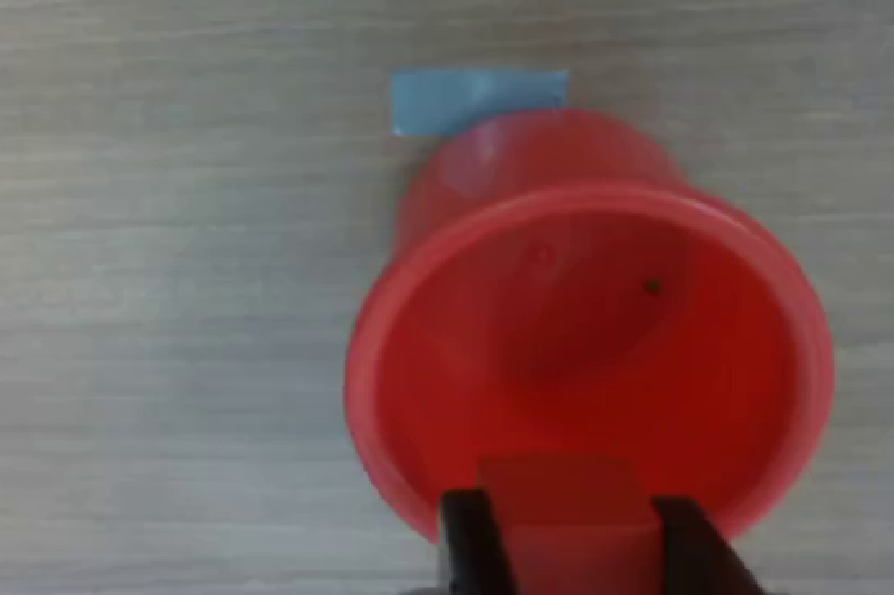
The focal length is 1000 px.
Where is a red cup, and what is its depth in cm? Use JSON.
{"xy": [569, 301], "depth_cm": 26.9}
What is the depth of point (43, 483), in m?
0.31
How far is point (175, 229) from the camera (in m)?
0.27
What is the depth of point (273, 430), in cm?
29.5
